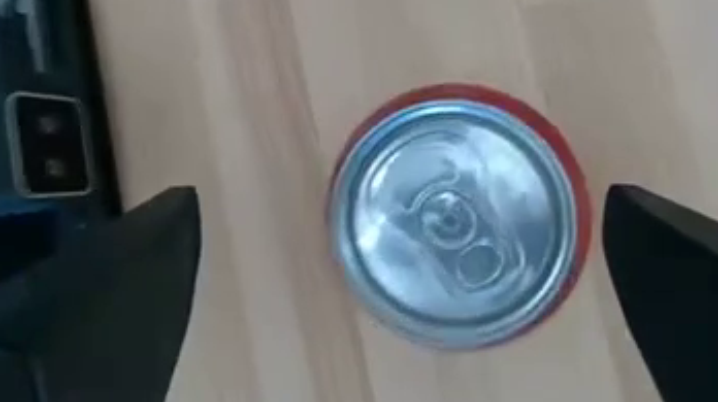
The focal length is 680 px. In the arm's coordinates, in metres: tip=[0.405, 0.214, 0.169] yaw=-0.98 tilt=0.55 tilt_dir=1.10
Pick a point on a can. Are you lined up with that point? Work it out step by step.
Can: at (457, 207)
Spot straight below the gripper: (446, 206)
Offset right in the picture ~ 0.002 m
Offset up in the picture ~ 0.000 m
Picture right, in the arm's axes = (cos(yaw), sin(yaw)) = (cos(-0.98), sin(-0.98)) = (0.557, -0.830)
Picture up, in the arm's axes = (-sin(yaw), cos(yaw)) = (0.830, 0.557)
Move = offset right * picture right + offset up * picture up = 0.002 * (0.557, -0.830) + 0.000 * (0.830, 0.557) = (0.001, -0.002) m
Target = tip + move = (0.405, 0.214) + (0.001, -0.002) = (0.406, 0.212) m
Distance to move = sqrt(0.001**2 + (-0.002)**2) = 0.002 m
Lined up (within 0.02 m)? 0.002 < 0.02, so yes
